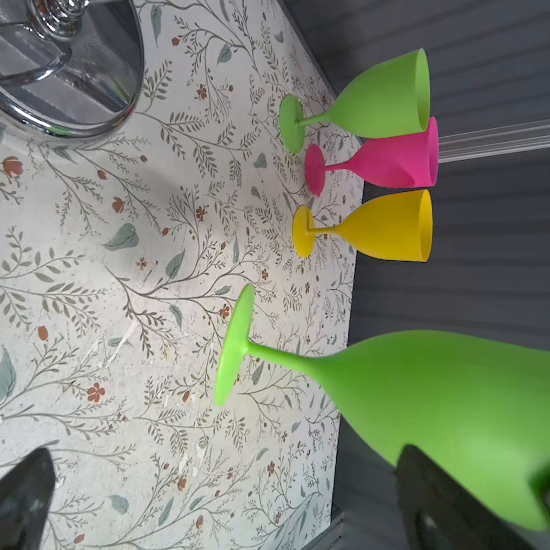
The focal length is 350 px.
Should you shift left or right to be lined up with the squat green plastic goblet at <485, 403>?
right
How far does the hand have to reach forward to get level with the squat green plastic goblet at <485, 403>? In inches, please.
2.1
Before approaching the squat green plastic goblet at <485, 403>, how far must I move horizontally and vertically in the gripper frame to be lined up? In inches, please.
4.8 right, 1.4 down
